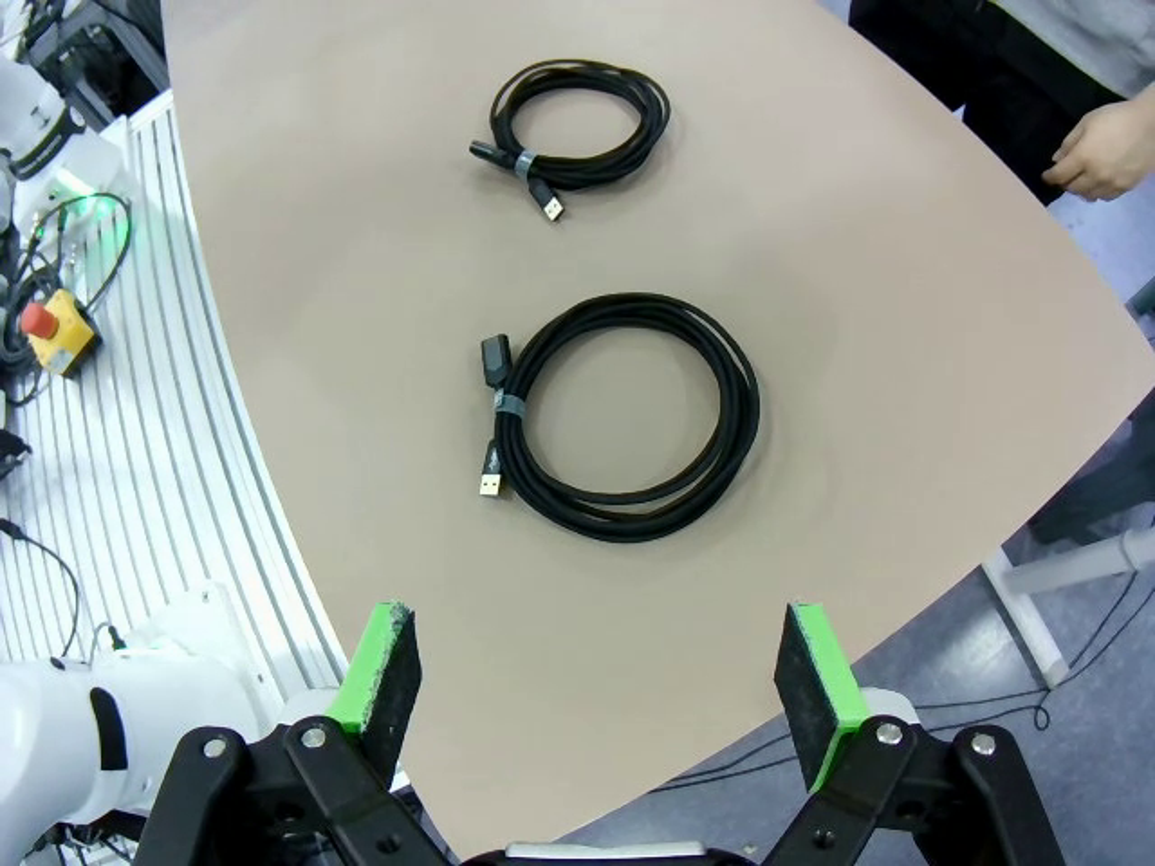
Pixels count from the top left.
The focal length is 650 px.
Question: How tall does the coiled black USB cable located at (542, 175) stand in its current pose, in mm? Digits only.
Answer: 22

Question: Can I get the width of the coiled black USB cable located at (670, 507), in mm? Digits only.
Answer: 151

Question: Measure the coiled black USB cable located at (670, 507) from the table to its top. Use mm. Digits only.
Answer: 21

